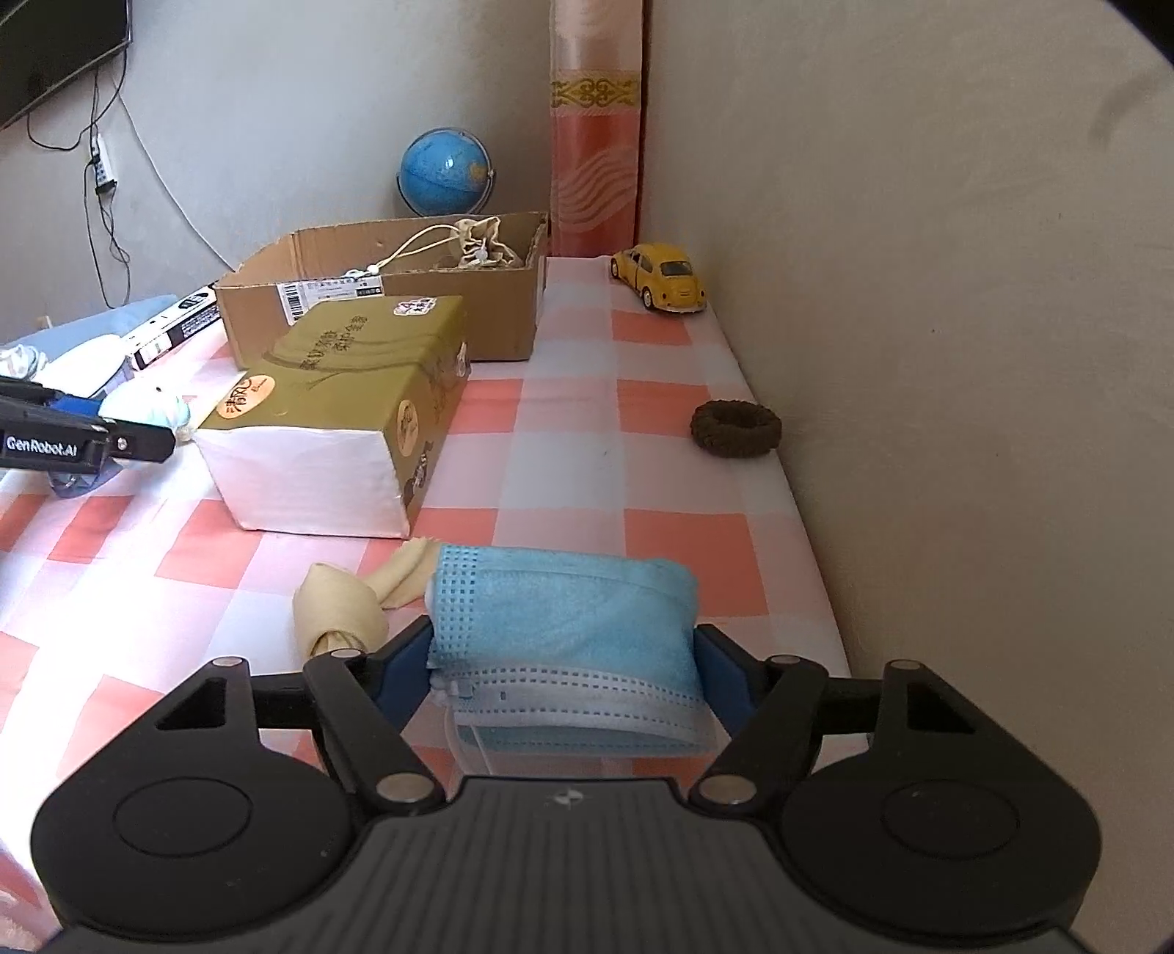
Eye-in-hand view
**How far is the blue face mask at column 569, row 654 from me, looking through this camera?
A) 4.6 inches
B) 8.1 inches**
A

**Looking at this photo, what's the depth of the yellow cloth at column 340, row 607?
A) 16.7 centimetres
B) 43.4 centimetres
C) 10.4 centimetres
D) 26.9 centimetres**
A

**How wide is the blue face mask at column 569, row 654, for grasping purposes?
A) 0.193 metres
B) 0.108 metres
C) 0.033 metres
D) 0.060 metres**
D

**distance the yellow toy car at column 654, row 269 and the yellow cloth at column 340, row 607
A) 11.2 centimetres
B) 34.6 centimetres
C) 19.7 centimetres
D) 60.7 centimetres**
B

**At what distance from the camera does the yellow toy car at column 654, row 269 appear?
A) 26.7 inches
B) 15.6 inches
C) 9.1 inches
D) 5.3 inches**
B

